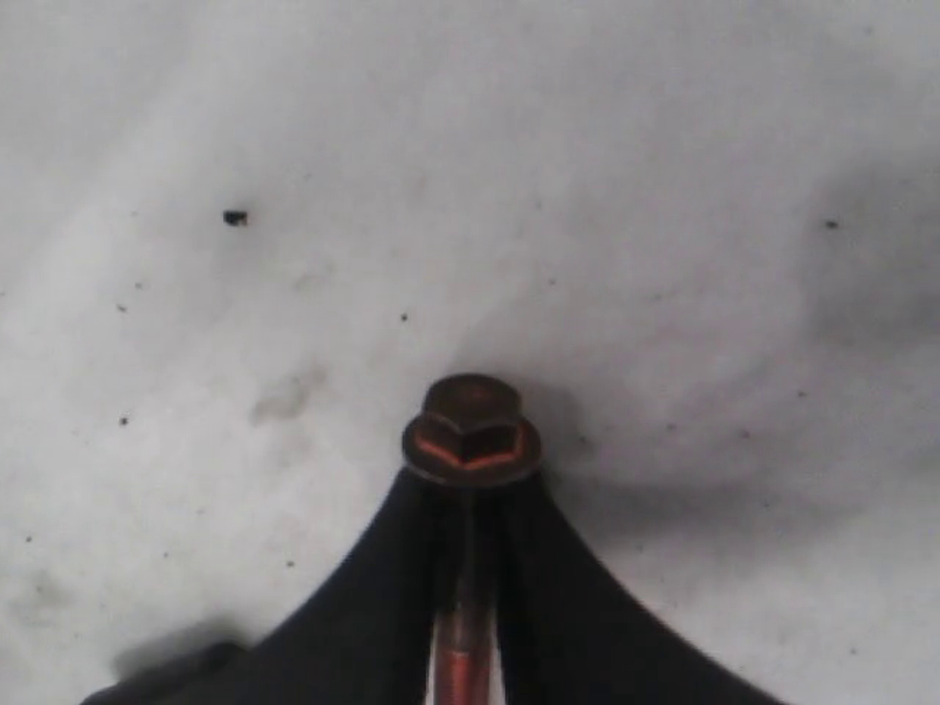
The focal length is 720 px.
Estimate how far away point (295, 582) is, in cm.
13.5
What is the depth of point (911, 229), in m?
0.096
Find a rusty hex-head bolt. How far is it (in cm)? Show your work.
Location: (472, 439)
Edge pixels: (406, 430), (535, 430)
Size in pixels = 535 - 406 = 129 px
True size ~ 2.0 cm
Depth = focal length * true size / size in pixels = 720 * 2.0 / 129 = 11.2 cm
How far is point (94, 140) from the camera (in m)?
0.112
